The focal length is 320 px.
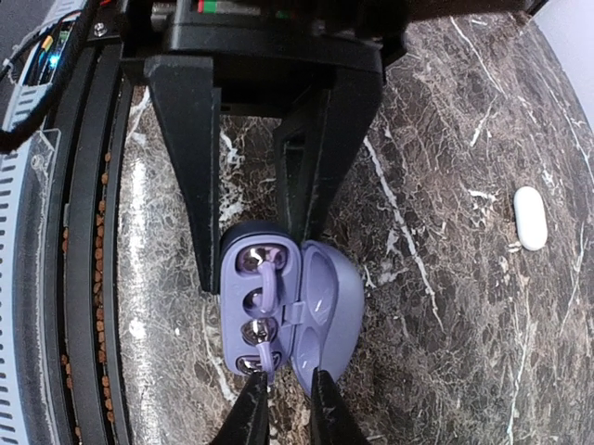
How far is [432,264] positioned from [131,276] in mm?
228

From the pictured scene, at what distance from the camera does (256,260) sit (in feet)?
0.326

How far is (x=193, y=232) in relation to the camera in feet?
0.319

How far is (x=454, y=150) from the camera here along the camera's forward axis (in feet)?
0.905

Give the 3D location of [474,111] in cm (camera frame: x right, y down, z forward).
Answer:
(20.9, -12.5, 29.9)

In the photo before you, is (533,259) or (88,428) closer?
(88,428)

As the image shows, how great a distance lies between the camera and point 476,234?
0.257 m

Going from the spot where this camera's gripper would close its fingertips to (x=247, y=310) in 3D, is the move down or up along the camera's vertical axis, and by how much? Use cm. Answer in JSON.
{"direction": "up", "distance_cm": 2.2}

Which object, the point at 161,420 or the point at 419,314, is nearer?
the point at 161,420

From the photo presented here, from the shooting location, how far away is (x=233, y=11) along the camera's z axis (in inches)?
3.06

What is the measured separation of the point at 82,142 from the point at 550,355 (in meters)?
0.496

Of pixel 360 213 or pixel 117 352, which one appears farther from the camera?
pixel 360 213

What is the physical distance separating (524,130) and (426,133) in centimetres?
17.8

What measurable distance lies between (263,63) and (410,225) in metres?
0.197

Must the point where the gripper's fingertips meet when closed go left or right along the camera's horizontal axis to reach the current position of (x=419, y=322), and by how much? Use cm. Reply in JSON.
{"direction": "right", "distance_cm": 10.2}

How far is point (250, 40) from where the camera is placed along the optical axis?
0.080 meters

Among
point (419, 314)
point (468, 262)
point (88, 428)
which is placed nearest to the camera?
point (88, 428)

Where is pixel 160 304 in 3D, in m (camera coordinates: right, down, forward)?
(-0.085, 0.054, 0.195)

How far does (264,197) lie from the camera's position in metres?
0.227

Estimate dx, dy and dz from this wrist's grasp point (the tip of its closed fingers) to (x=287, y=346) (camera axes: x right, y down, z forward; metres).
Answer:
(-0.001, -0.005, 0.022)

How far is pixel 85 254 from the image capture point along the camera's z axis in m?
0.193

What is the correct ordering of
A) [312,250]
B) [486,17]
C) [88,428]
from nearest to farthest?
[312,250] < [88,428] < [486,17]

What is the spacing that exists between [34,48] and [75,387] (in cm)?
31.8

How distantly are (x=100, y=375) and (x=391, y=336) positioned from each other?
0.211 m

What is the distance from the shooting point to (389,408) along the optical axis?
0.669 ft

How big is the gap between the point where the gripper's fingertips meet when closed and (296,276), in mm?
36

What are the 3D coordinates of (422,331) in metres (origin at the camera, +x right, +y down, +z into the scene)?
(0.105, 0.085, 0.224)
